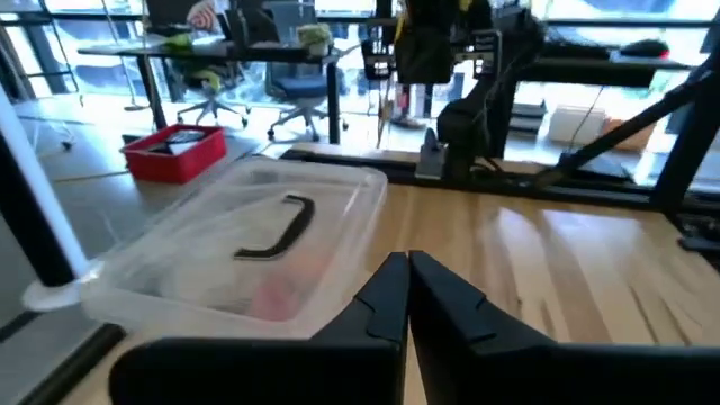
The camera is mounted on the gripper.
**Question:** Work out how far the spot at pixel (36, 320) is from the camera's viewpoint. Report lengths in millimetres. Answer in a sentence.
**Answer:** Seen from the camera, the spot at pixel (36, 320) lies at a depth of 1390 mm.

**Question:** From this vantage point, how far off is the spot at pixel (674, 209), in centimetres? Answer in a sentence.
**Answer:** The distance between the lens and the spot at pixel (674, 209) is 63.6 cm.

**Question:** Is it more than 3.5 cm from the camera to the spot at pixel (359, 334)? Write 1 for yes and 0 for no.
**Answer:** 1

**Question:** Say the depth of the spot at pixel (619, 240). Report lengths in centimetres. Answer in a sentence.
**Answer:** The spot at pixel (619, 240) lies at roughly 55.3 cm from the camera.

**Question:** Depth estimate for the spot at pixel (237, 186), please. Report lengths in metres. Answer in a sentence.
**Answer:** The z-distance from the camera to the spot at pixel (237, 186) is 0.419 m.

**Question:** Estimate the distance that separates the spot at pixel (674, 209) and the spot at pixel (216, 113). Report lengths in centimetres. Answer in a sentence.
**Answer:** The direct distance between the spot at pixel (674, 209) and the spot at pixel (216, 113) works out to 353.1 cm.

